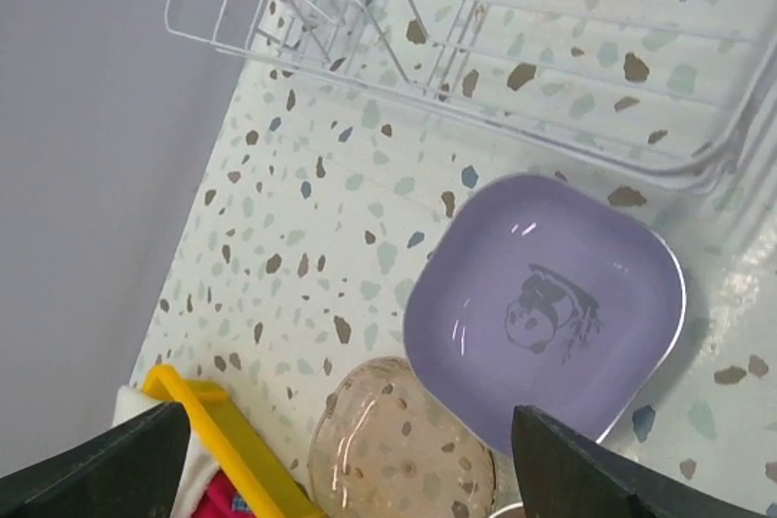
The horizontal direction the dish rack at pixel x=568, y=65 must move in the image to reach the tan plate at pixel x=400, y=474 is left.
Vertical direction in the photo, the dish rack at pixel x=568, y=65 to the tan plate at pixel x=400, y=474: down.
